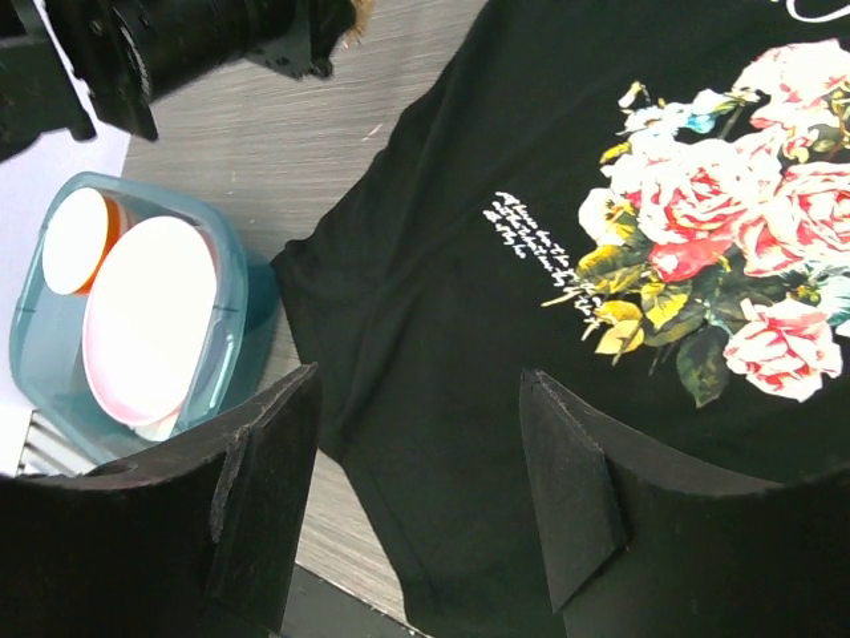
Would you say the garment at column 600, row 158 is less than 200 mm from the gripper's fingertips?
no

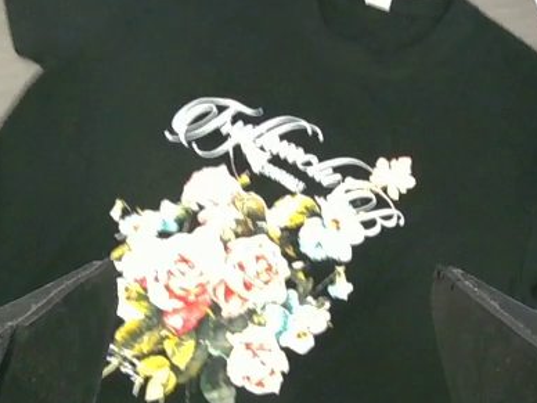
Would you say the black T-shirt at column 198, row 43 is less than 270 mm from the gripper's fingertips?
no

